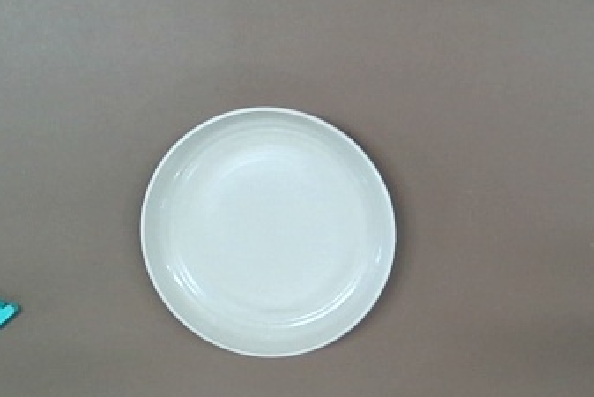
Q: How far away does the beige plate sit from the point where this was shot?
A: 55.1 cm
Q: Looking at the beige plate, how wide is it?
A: 20.0 cm
